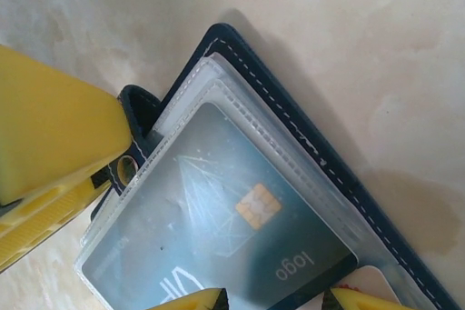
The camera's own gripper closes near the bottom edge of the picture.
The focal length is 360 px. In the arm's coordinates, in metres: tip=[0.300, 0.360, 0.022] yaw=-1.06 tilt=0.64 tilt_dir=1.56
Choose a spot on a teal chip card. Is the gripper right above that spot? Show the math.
Teal chip card: at (212, 230)
Going straight down, the gripper lands at: (279, 305)
Gap right in the image ≈ -0.019 m
Gap up in the image ≈ 0.019 m
Image right, in the arm's axes = (cos(yaw), sin(yaw)) = (cos(-1.06), sin(-1.06)) = (0.489, -0.872)
Image up, in the arm's axes = (-sin(yaw), cos(yaw)) = (0.872, 0.489)
Move = gap right × image right + gap up × image up = -0.019 × (0.489, -0.872) + 0.019 × (0.872, 0.489) = (0.007, 0.026) m
New position = tip + move = (0.300, 0.360) + (0.007, 0.026) = (0.307, 0.386) m
Distance to move = √(0.007² + 0.026²) = 0.027 m
Lined up (within 0.02 m)? 0.027 ≥ 0.02, so no
